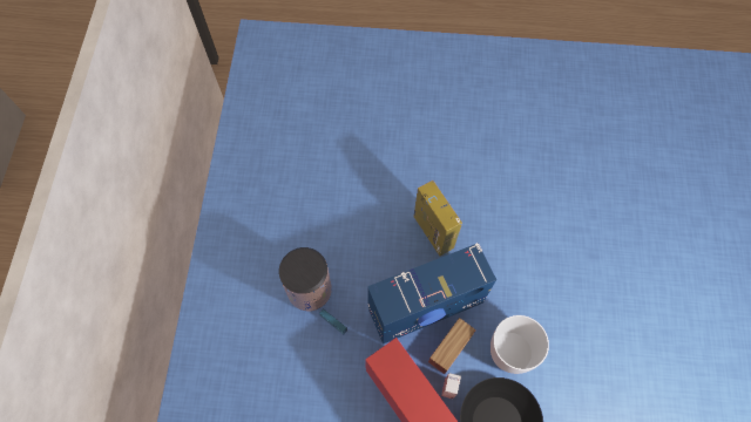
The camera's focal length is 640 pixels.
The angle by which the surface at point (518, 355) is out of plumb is 90°.
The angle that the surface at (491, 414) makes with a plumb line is 90°.
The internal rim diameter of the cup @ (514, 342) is 7.9 centimeters.
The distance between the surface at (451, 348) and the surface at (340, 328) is 17.7 centimeters.
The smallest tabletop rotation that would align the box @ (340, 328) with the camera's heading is 52°.
